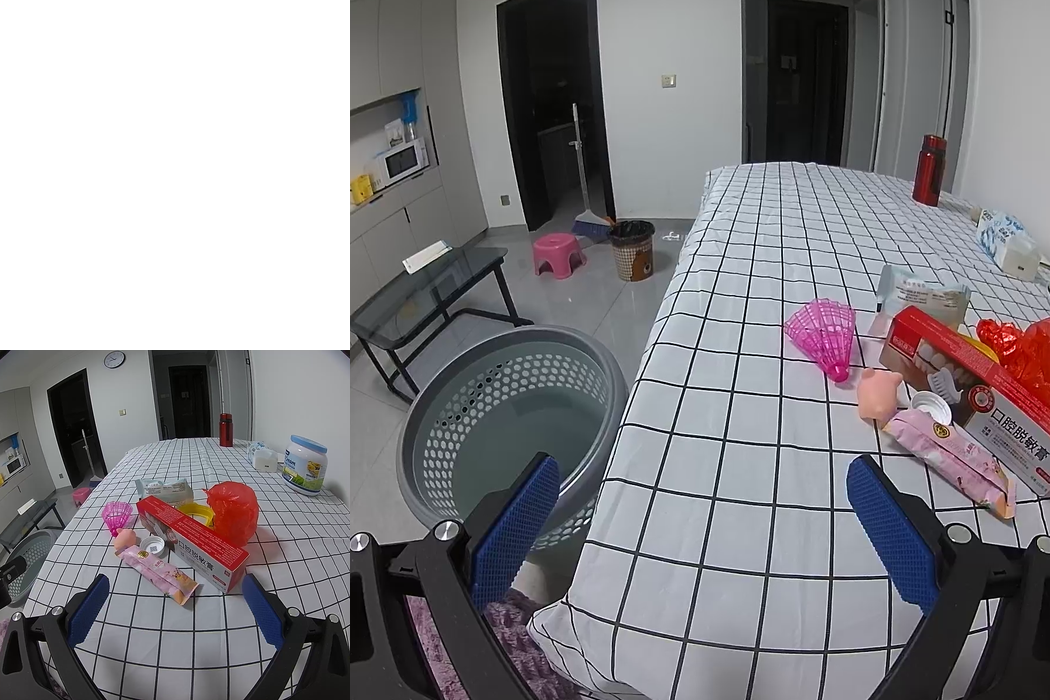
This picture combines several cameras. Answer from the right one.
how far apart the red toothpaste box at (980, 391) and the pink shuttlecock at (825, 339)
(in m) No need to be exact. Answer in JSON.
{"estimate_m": 0.14}
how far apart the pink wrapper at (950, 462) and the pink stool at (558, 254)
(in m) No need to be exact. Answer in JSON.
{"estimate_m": 2.06}
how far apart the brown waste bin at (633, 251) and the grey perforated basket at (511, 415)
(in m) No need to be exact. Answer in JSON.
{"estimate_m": 1.46}
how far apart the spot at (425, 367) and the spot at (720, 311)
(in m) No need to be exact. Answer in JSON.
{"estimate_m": 1.75}
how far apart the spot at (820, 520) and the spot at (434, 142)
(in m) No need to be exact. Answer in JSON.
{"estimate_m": 3.07}
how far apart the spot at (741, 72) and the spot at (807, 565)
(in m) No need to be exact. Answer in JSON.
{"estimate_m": 2.33}
